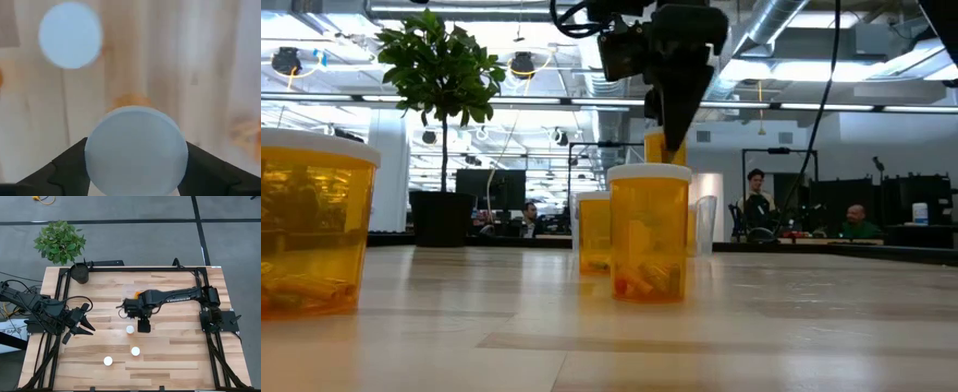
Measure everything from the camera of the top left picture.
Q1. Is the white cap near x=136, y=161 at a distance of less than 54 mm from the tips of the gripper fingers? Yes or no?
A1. yes

